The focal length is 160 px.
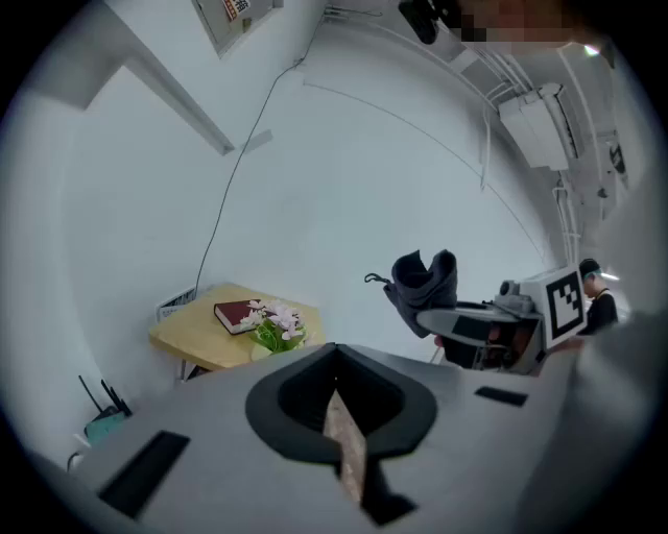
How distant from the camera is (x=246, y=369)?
65mm

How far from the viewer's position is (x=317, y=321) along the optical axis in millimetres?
816

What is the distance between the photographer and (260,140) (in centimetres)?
71.0

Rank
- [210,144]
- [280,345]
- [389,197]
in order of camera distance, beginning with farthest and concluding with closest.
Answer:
[389,197] > [210,144] > [280,345]

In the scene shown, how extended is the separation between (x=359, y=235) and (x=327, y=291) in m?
0.413

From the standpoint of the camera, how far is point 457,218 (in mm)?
1048

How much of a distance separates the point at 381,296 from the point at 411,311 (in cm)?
97.9

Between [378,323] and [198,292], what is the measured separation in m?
1.230

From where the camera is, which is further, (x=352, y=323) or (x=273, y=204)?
(x=352, y=323)

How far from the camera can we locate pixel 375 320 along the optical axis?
1.104m

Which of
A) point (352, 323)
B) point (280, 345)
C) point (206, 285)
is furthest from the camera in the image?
point (352, 323)

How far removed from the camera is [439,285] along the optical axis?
114 mm

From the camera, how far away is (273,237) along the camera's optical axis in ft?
2.911

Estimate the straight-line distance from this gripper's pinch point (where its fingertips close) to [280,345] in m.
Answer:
0.349

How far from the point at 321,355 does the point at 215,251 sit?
3.436 feet

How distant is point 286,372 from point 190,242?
35.86 inches

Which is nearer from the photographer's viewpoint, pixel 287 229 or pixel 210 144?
pixel 210 144

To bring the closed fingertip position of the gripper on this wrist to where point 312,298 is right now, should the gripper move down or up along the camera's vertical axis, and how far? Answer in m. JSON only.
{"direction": "down", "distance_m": 0.154}

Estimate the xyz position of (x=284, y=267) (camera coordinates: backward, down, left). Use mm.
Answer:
(-933, 4, 300)

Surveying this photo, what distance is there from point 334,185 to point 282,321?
0.814 m

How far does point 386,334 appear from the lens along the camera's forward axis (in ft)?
3.775

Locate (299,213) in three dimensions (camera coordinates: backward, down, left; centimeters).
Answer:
(-88.3, -31.5, 20.3)

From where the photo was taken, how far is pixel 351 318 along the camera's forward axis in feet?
3.515

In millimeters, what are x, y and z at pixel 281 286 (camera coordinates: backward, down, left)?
(-953, 122, 327)

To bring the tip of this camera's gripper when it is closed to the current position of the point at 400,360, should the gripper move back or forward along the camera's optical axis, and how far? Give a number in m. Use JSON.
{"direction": "back", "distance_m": 0.031}

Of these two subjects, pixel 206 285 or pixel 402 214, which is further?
pixel 402 214

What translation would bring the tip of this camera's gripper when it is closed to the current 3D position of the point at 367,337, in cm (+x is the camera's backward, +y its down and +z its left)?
(-101.9, 48.7, -25.3)
